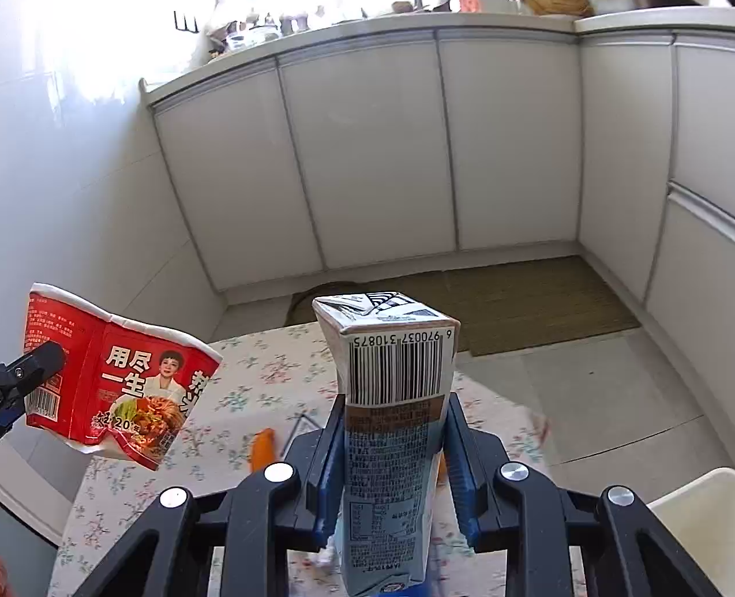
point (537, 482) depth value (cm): 6.6
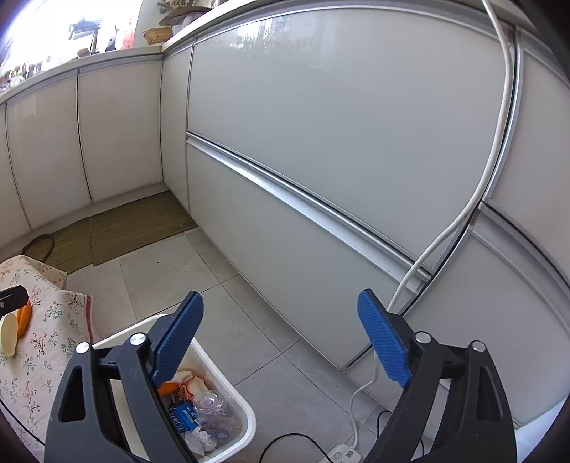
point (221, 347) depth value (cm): 50.8
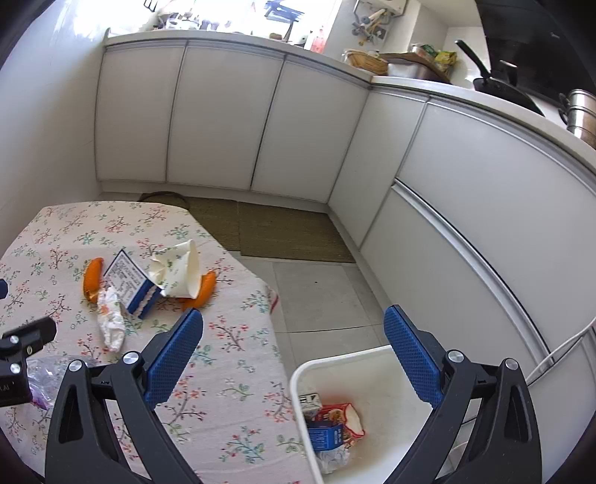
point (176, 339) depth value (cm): 7.9
